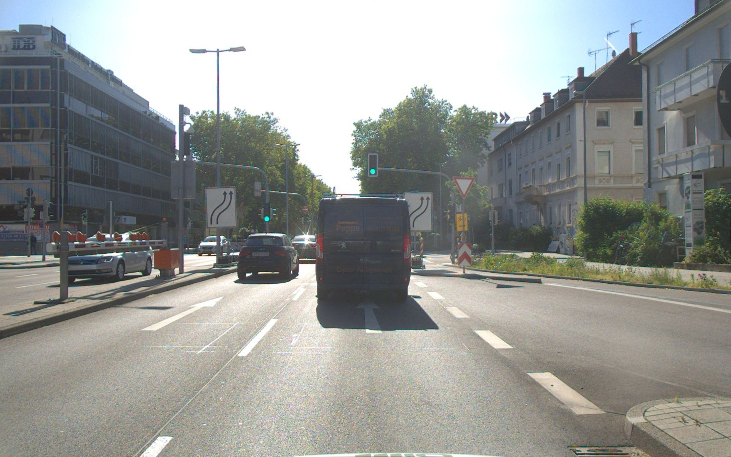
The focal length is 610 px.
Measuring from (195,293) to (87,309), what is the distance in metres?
4.26

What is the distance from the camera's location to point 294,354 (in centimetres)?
757

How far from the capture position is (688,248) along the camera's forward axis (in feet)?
76.9

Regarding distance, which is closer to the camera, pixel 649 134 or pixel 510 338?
pixel 510 338

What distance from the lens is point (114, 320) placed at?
35.3ft

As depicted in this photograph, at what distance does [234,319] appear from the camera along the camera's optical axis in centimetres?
1071

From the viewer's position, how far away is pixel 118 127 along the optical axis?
68100 mm

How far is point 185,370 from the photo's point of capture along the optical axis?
6.64 meters

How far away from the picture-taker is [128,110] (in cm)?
7164

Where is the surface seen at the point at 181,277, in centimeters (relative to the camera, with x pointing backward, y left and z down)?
(-1904, 590, 154)

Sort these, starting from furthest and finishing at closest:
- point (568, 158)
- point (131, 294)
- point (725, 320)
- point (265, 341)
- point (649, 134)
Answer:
point (568, 158)
point (649, 134)
point (131, 294)
point (725, 320)
point (265, 341)

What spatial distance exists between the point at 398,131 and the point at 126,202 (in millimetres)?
33026

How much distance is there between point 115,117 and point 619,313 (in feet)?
216

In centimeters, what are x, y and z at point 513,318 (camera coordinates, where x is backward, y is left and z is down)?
(-1080, -250, 157)

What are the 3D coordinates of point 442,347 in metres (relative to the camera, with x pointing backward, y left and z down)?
(-8.19, -0.94, 1.56)

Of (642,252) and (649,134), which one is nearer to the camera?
(642,252)

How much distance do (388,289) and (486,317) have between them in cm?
224

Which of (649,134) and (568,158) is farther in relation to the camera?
(568,158)

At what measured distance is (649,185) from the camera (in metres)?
36.2

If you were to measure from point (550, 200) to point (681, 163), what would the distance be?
24808 millimetres

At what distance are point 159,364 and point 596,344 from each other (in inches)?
220

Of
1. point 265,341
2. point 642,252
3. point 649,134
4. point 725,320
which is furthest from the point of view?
point 649,134

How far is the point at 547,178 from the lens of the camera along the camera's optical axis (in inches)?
2216
